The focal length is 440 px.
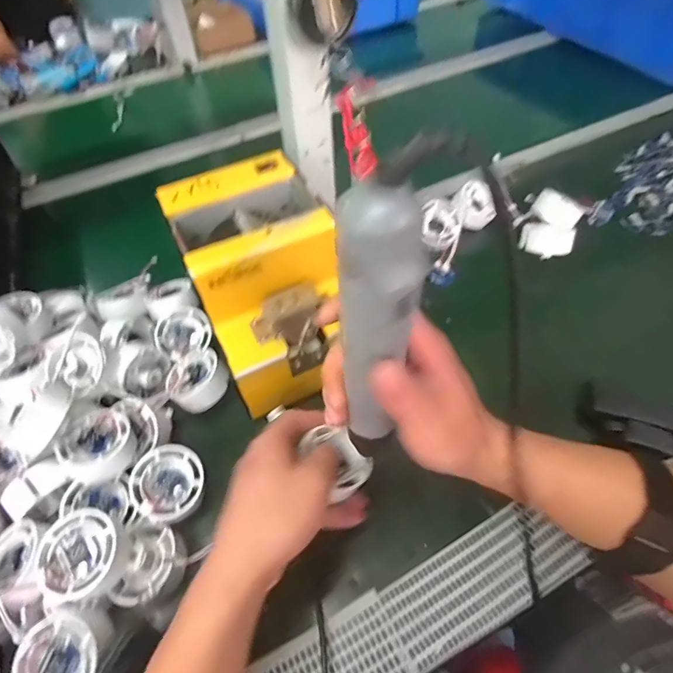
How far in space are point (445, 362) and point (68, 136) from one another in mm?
1297

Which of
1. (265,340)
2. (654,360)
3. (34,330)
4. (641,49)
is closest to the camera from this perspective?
(265,340)

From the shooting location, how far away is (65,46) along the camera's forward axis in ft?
3.436

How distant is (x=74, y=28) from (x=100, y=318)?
99.8cm

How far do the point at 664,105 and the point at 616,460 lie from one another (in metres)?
0.683

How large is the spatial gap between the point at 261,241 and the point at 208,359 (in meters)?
0.134

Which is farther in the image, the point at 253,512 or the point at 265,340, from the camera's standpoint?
the point at 265,340

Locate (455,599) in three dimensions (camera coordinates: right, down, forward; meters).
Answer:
(0.082, 0.183, 0.310)

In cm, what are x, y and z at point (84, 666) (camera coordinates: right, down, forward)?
(-15.9, 20.8, 27.8)

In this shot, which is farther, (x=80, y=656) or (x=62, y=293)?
(x=62, y=293)

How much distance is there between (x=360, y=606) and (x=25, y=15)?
5.063 feet

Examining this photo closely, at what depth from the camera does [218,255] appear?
34.2 cm

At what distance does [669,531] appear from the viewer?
249mm

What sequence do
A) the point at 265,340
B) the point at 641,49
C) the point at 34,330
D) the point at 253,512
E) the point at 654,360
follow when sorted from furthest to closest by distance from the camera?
1. the point at 641,49
2. the point at 654,360
3. the point at 34,330
4. the point at 265,340
5. the point at 253,512

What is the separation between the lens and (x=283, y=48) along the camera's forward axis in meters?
0.382

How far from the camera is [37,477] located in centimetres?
34.0

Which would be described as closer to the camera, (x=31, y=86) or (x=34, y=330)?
(x=34, y=330)

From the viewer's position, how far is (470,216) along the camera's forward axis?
541 mm

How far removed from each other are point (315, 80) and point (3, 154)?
1.896 ft

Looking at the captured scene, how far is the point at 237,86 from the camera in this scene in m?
1.016

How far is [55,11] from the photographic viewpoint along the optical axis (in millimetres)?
1177

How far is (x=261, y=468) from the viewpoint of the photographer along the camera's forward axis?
0.954 ft

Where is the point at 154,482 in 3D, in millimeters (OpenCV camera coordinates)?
(-142, 113, 342)
